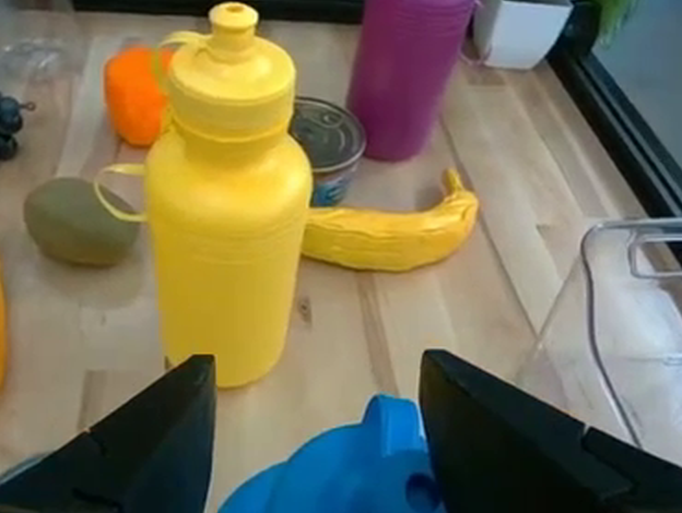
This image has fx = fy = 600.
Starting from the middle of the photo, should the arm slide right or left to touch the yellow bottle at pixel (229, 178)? left
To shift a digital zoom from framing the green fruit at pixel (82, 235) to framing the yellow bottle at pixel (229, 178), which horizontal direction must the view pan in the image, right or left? right
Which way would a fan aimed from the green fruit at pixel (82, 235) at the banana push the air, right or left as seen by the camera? right
